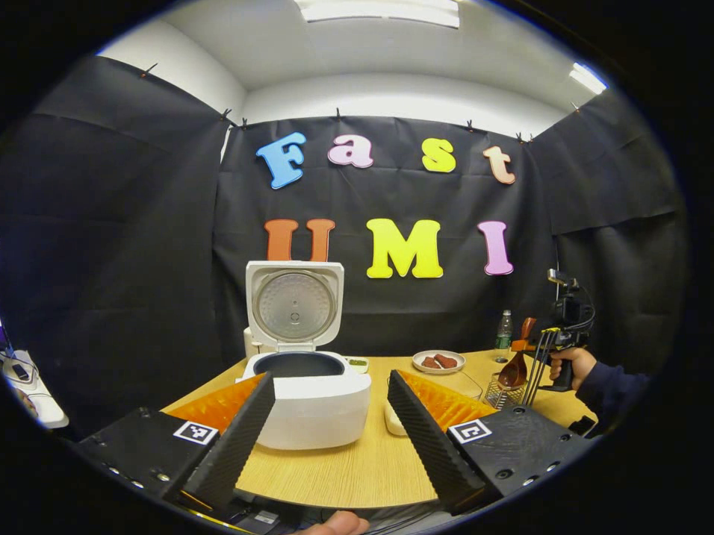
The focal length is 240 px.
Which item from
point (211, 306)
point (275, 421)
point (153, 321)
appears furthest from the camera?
point (211, 306)

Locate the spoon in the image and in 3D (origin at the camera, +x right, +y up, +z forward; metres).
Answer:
(517, 365), at (0.354, -0.234, 0.386)

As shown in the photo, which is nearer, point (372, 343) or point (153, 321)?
point (153, 321)

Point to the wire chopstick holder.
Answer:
(502, 392)

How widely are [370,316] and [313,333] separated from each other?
47.2cm

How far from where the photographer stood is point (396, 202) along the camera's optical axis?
1007 millimetres

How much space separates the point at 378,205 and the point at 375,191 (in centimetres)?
7.7

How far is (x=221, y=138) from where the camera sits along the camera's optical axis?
91.7cm

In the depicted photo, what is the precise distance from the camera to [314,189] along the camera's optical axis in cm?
101.4

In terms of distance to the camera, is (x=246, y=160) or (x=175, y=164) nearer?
(x=175, y=164)

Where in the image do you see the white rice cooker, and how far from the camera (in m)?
[309, 399], 0.277 m

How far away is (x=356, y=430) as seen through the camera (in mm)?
304

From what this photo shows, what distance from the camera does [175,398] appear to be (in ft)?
1.994

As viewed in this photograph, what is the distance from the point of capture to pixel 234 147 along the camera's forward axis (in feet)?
3.248

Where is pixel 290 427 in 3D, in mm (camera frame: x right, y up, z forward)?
(-92, -267, 266)

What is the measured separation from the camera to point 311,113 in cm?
104.1

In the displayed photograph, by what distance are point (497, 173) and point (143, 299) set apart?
1.683 metres

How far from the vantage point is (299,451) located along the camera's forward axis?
27.8 centimetres

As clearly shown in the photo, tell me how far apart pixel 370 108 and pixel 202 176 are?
0.961 m

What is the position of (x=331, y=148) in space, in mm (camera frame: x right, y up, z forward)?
(-110, 655, 1020)
